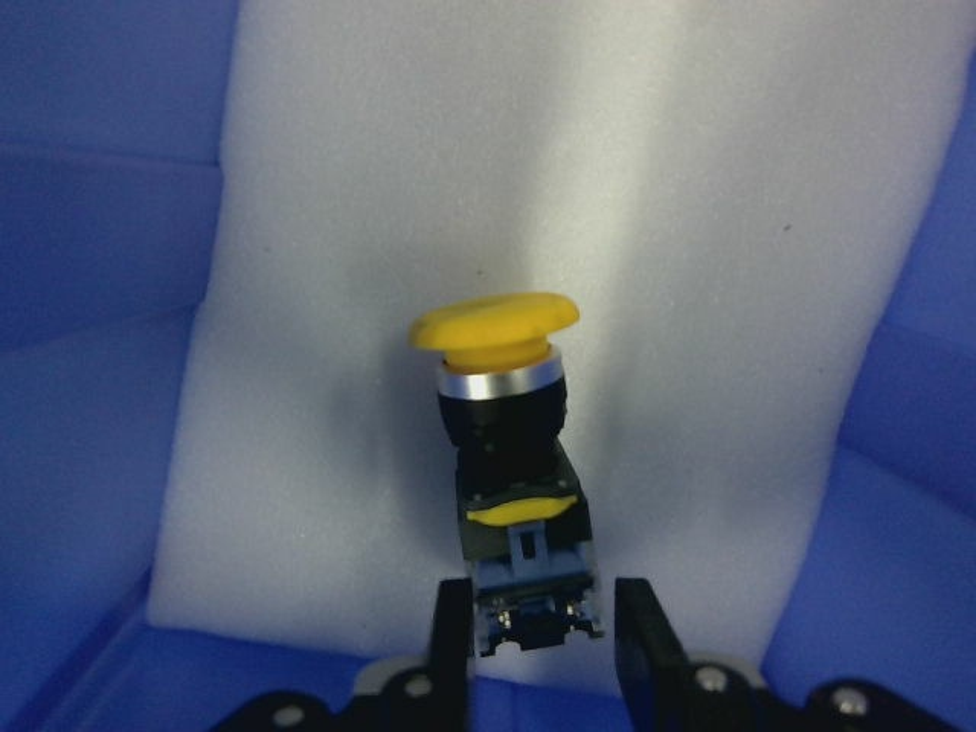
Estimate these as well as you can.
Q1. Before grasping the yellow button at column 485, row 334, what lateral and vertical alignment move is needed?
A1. 1.3 cm left, 6.5 cm up

